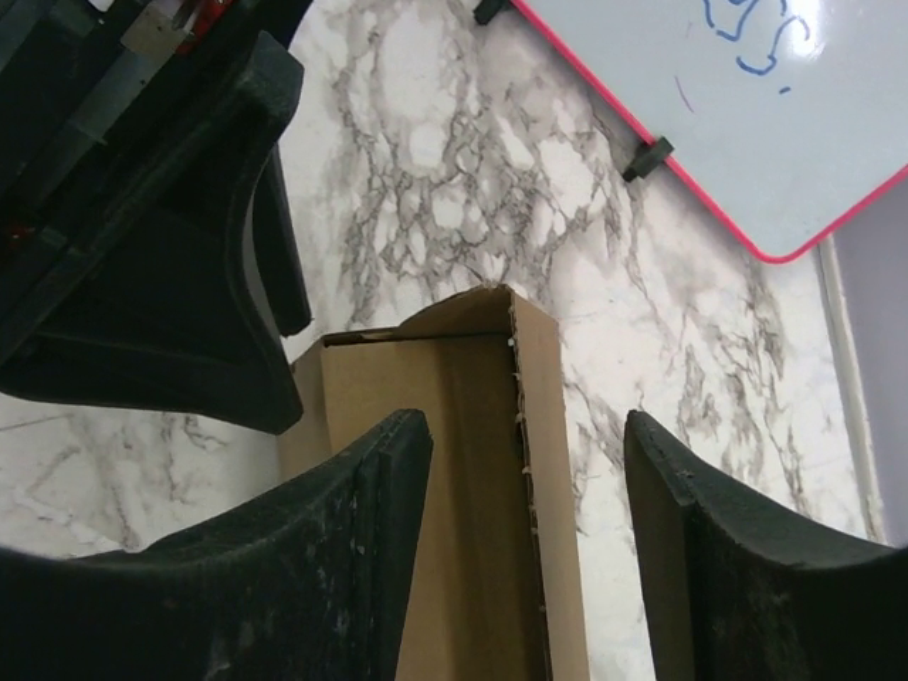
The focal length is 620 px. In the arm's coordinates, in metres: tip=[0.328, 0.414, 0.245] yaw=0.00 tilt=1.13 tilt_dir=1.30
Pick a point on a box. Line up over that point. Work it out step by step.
Box: at (464, 365)
Going straight down, the gripper lands at: (458, 430)
Error right in the picture ~ 0.001 m
Error up in the picture ~ 0.019 m
Picture right, in the arm's axes = (cos(yaw), sin(yaw)) = (cos(0.00), sin(0.00)) = (1.000, 0.000)
Picture up, in the arm's axes = (-sin(yaw), cos(yaw)) = (0.000, 1.000)
Move = error right * picture right + error up * picture up = 0.001 * (1.000, 0.000) + 0.019 * (0.000, 1.000) = (0.001, 0.019) m
Goal = tip + move = (0.328, 0.414) + (0.001, 0.019) = (0.329, 0.433) m
Length of the move = sqrt(0.001**2 + 0.019**2) = 0.019 m
Lined up before the move (within 0.02 m)? 0.019 < 0.02, so yes
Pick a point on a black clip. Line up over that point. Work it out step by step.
Black clip: at (653, 155)
Going straight down, the gripper lands at: (458, 430)
Error right in the picture ~ 0.199 m
Error up in the picture ~ 0.207 m
Picture right, in the arm's axes = (cos(yaw), sin(yaw)) = (cos(0.00), sin(0.00)) = (1.000, 0.000)
Picture up, in the arm's axes = (-sin(yaw), cos(yaw)) = (0.000, 1.000)
Move = error right * picture right + error up * picture up = 0.199 * (1.000, 0.000) + 0.207 * (0.000, 1.000) = (0.199, 0.207) m
Goal = tip + move = (0.328, 0.414) + (0.199, 0.207) = (0.527, 0.621) m
Length of the move = sqrt(0.199**2 + 0.207**2) = 0.287 m
Lined up before the move (within 0.02 m)? 0.287 >= 0.02, so no
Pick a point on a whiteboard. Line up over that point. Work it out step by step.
Whiteboard: at (803, 95)
Going straight down, the gripper lands at: (458, 430)
Error right in the picture ~ 0.274 m
Error up in the picture ~ 0.238 m
Picture right, in the arm's axes = (cos(yaw), sin(yaw)) = (cos(0.00), sin(0.00)) = (1.000, 0.000)
Picture up, in the arm's axes = (-sin(yaw), cos(yaw)) = (0.000, 1.000)
Move = error right * picture right + error up * picture up = 0.274 * (1.000, 0.000) + 0.238 * (0.000, 1.000) = (0.274, 0.238) m
Goal = tip + move = (0.328, 0.414) + (0.274, 0.238) = (0.602, 0.652) m
Length of the move = sqrt(0.274**2 + 0.238**2) = 0.363 m
Lined up before the move (within 0.02 m)? 0.363 >= 0.02, so no
